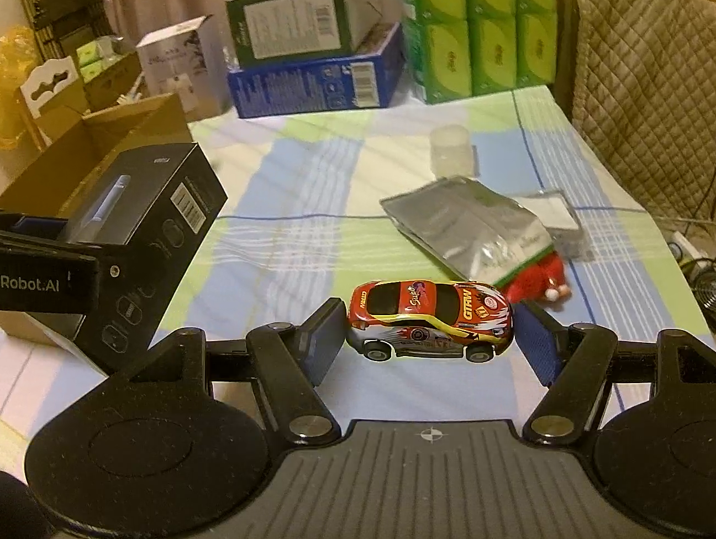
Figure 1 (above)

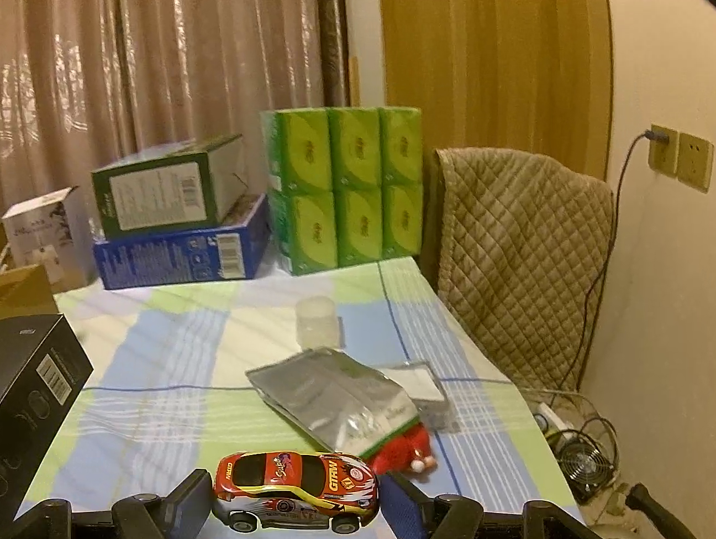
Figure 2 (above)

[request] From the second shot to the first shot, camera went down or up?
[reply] down
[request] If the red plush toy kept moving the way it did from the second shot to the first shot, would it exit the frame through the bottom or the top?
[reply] the top
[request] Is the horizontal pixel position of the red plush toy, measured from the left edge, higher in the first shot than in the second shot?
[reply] yes
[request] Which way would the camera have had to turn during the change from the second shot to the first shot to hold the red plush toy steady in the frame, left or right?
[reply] right
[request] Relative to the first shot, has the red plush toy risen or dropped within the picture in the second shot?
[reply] dropped
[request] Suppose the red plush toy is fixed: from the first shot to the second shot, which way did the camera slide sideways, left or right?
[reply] right
